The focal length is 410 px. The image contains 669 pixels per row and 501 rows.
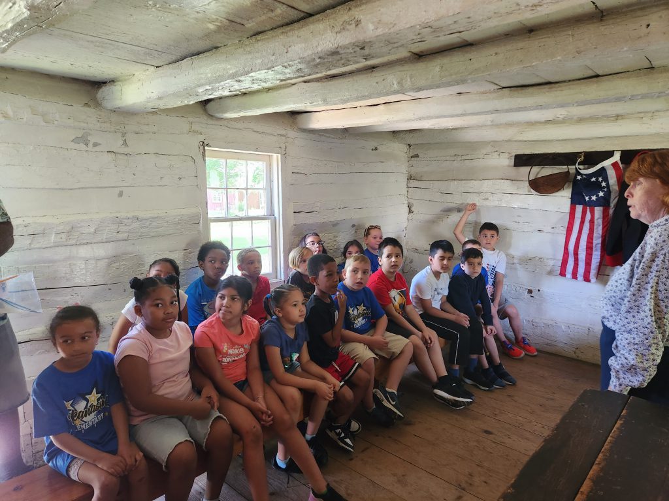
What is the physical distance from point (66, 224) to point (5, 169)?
40 cm

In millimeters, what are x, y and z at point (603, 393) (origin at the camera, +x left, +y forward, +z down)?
(-993, 1507, 526)

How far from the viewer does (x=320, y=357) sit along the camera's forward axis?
258cm

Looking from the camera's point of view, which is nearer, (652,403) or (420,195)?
(652,403)

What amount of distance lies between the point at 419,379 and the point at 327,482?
1.68 m

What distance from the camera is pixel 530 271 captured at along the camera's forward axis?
4449 mm

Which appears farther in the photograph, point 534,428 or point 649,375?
point 534,428

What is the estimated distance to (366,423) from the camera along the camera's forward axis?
9.61 ft

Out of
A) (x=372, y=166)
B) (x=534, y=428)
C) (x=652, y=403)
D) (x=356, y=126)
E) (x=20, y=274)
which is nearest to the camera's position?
(x=652, y=403)

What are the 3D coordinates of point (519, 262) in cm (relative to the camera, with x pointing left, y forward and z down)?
(-204, 451, 13)

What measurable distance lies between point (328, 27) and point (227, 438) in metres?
1.77

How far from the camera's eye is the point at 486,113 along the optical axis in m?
2.87

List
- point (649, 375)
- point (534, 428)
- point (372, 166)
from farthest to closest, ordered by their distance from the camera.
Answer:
1. point (372, 166)
2. point (534, 428)
3. point (649, 375)

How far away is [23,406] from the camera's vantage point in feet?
7.86

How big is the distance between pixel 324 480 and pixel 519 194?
3591 millimetres

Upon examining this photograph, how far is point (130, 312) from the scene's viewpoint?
227cm

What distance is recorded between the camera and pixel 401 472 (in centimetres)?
240

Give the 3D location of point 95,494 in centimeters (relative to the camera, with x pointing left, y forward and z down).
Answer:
(89, 153, 91)

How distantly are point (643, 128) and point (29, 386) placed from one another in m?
4.92

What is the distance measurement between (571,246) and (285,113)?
10.2 feet

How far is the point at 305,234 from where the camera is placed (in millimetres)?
3977

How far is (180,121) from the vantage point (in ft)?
9.70

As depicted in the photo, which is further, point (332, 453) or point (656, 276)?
point (332, 453)
